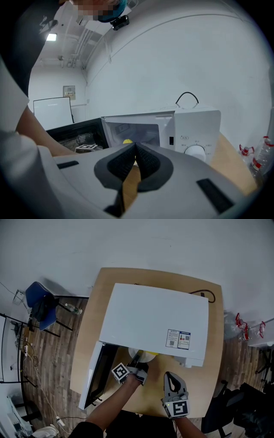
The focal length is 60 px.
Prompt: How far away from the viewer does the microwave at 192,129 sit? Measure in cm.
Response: 8.1 cm.

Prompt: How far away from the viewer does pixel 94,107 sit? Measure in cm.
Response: 160.7 cm.

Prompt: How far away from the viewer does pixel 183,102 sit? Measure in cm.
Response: 51.4 cm.

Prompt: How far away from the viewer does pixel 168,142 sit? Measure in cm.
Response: 13.5 cm.

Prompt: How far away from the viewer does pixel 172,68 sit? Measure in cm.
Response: 51.8 cm.

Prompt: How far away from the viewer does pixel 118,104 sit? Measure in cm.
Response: 101.2 cm.

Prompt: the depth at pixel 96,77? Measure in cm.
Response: 137.4 cm.

